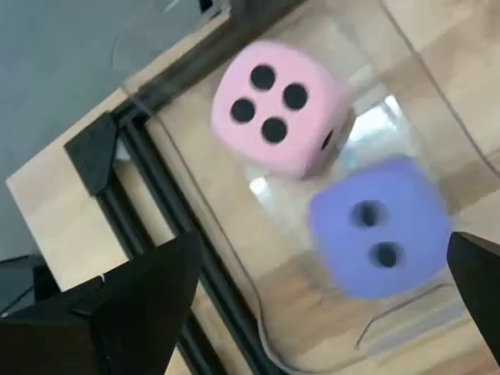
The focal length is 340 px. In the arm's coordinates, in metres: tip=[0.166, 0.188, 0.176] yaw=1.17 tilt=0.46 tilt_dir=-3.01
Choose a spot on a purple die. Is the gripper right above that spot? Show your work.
Purple die: pixel (379, 229)
Spot straight below the gripper: (355, 228)
Gap right in the picture ≈ 0.014 m
Gap up in the picture ≈ 0.000 m
Picture right, in the arm's axes = (cos(yaw), sin(yaw)) = (cos(1.17), sin(1.17)) = (0.390, 0.921)
Picture up, in the arm's axes = (-sin(yaw), cos(yaw)) = (-0.921, 0.390)
Move = gap right × picture right + gap up × picture up = 0.014 × (0.390, 0.921) + 0.000 × (-0.921, 0.390) = (0.005, 0.013) m
Target = tip + move = (0.166, 0.188) + (0.005, 0.013) = (0.171, 0.201) m
Distance to move = √(0.005² + 0.013²) = 0.014 m
Lined up (within 0.02 m)? 0.014 < 0.02, so yes
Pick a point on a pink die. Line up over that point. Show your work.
Pink die: pixel (280, 95)
Spot straight below the gripper: (355, 228)
Gap right in the picture ≈ -0.046 m
Gap up in the picture ≈ 0.085 m
Picture right, in the arm's axes = (cos(yaw), sin(yaw)) = (cos(1.17), sin(1.17)) = (0.390, 0.921)
Picture up, in the arm's axes = (-sin(yaw), cos(yaw)) = (-0.921, 0.390)
Move = gap right × picture right + gap up × picture up = -0.046 × (0.390, 0.921) + 0.085 × (-0.921, 0.390) = (-0.096, -0.009) m
Target = tip + move = (0.166, 0.188) + (-0.096, -0.009) = (0.070, 0.179) m
Distance to move = √((-0.096)² + (-0.009)²) = 0.096 m
Lined up already (within 0.02 m)? 0.096 ≥ 0.02, so no
